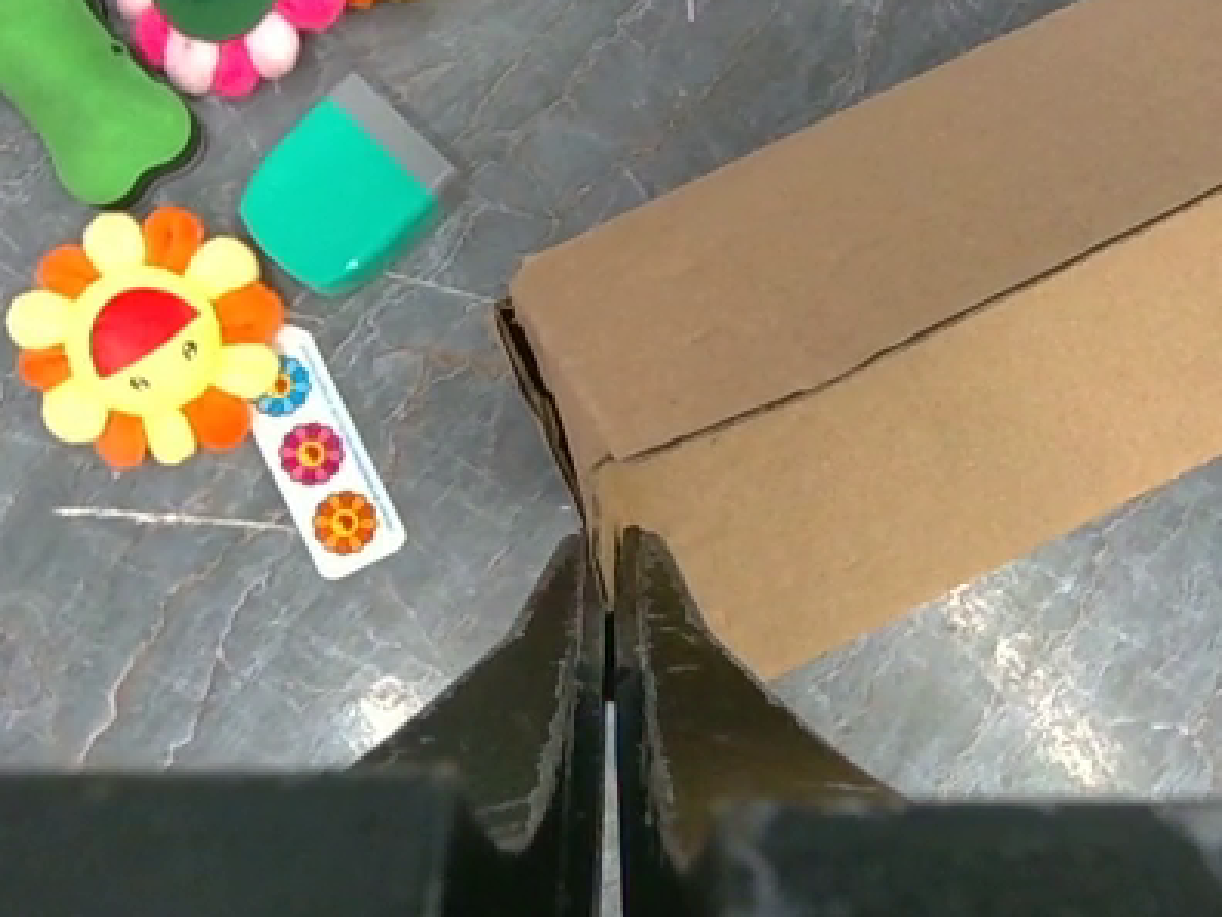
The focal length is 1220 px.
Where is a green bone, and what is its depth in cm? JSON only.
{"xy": [72, 75], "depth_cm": 32.9}
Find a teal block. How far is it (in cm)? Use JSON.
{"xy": [340, 189], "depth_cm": 32.7}
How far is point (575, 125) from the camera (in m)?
0.352
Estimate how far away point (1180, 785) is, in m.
0.340
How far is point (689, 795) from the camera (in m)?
0.074
